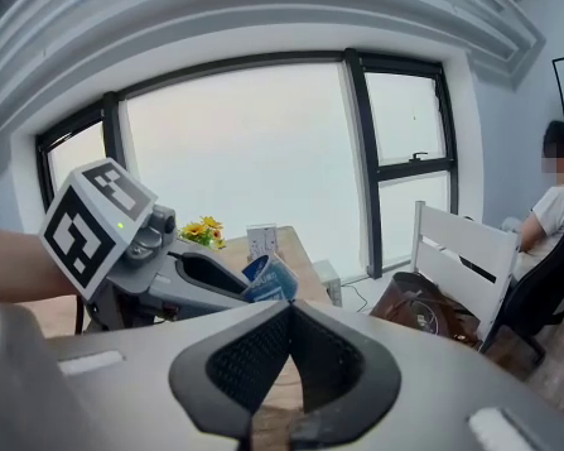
[INFO] measured depth of the tape at column 265, row 277 (inches): 7.0
[INFO] viewer distance to pixel column 348, row 161 (inches): 48.0
[INFO] depth reading for pixel column 438, row 77 (inches): 40.3
[INFO] depth reading for pixel column 319, row 144 (inches): 46.1
[INFO] pixel column 400, row 90 depth (inches): 42.6
